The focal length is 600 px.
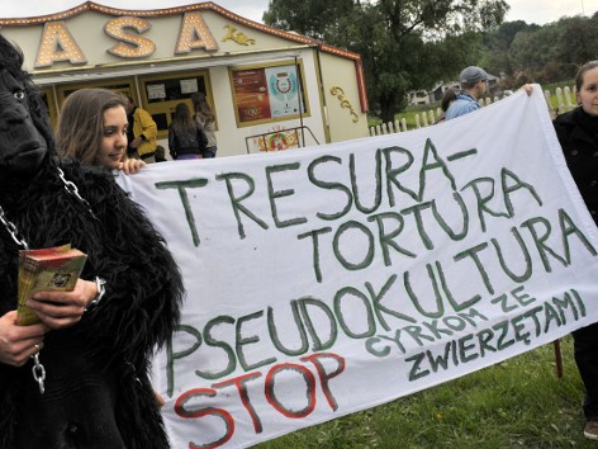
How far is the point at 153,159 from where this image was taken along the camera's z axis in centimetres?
940

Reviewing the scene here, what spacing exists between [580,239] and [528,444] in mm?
1054

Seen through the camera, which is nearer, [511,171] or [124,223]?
[124,223]

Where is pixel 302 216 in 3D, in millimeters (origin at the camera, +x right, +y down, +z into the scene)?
(14, -36, 2603)

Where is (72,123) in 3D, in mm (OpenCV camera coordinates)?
(-822, -366, 2166)

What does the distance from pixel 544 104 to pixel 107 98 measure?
2.16 metres

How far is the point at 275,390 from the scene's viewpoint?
2.35 metres

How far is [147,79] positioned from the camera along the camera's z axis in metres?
13.3

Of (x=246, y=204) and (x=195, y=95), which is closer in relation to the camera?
(x=246, y=204)

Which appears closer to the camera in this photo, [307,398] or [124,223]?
[124,223]

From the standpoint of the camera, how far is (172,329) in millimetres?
1663

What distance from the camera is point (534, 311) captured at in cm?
281

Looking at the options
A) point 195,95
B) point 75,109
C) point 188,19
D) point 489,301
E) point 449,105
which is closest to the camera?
point 75,109

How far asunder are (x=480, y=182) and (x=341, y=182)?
740 mm

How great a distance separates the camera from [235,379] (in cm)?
232

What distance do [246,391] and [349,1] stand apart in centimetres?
2567

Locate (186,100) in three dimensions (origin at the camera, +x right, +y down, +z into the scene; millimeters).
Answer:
(-2592, -2856, 13797)

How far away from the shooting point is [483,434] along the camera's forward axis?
3.12m

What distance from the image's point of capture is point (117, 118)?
2.17 m

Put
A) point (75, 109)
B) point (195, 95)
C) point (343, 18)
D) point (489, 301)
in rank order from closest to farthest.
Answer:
1. point (75, 109)
2. point (489, 301)
3. point (195, 95)
4. point (343, 18)

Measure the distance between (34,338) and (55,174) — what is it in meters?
0.43

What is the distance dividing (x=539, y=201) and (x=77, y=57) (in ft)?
36.7

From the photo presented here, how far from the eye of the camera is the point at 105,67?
11852mm
